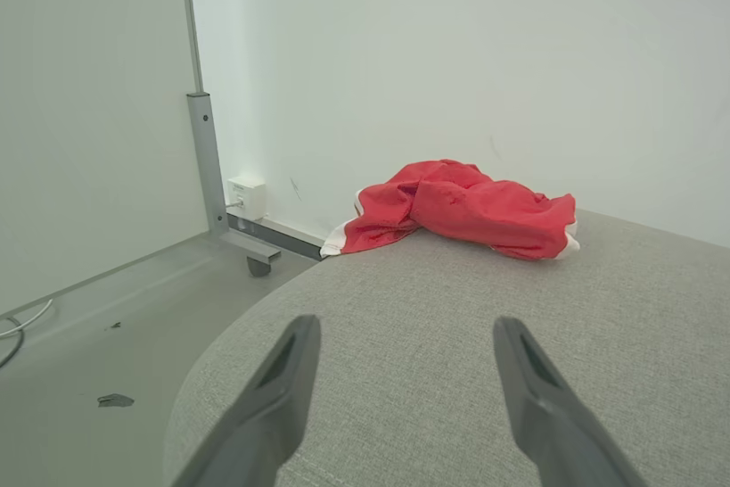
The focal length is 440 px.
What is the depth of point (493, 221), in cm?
37.2
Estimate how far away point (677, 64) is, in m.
0.595
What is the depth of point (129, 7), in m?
0.738
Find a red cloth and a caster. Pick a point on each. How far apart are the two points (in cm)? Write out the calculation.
Red cloth: pixel (439, 196), depth ≈ 40.4 cm
Caster: pixel (258, 268), depth ≈ 102.9 cm
Difference across the image ≈ 36.1 cm
Depth difference = 102.9 − 40.4 = 62.5 cm
Straight-line distance = √(difference across the image² + depth difference²) = √(36.1² + 62.5²) = 72.2 cm
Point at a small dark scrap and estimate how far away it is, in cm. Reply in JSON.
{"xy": [110, 401], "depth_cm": 69.9}
